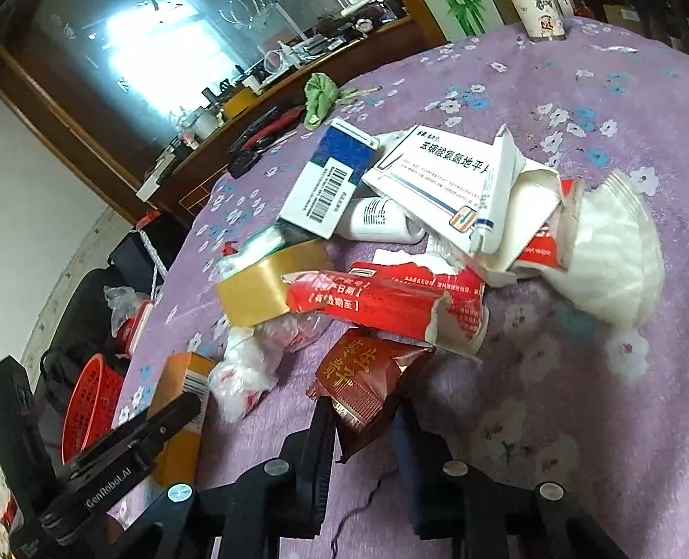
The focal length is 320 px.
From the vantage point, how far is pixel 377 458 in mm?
126

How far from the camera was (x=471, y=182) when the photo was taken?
0.13 m

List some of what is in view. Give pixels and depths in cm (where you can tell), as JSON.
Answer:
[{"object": "dark red snack wrapper", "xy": [366, 380], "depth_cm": 10.9}, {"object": "torn red carton", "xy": [393, 303]}, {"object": "brown tape roll", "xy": [262, 287], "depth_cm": 16.8}]

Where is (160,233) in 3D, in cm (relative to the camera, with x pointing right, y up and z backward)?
(-77.3, 21.6, -118.0)

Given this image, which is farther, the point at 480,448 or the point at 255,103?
the point at 255,103

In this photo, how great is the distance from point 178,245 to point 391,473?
1.41m

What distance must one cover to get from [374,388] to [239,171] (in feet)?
1.89

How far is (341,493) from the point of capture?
123 mm

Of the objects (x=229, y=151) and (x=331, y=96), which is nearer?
(x=331, y=96)

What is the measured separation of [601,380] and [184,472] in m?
0.25

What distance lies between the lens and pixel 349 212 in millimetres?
209

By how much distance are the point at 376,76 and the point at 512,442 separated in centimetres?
67.5

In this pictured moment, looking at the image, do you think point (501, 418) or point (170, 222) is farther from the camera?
point (170, 222)

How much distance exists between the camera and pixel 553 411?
0.316 feet

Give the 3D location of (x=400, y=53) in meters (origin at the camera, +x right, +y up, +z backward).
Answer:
(0.131, 0.593, -0.665)

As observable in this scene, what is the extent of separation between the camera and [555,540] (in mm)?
37

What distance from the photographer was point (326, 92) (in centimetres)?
53.8

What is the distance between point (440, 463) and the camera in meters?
0.07
